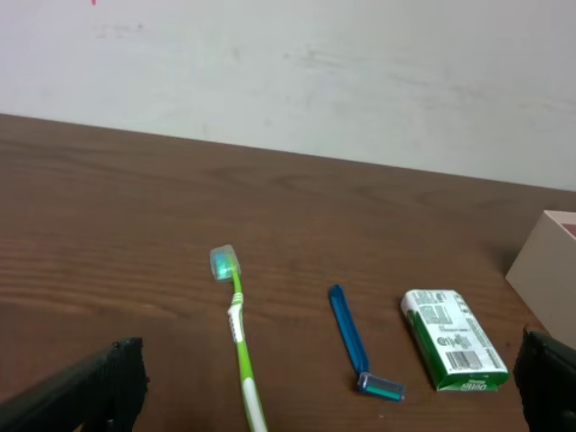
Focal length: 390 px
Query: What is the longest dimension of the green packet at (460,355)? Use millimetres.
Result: 86 mm
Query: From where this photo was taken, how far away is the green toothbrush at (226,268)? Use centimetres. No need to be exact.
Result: 34 cm
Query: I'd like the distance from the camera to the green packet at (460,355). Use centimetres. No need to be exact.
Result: 29 cm
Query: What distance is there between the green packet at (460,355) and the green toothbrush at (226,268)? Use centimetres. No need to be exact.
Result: 20 cm
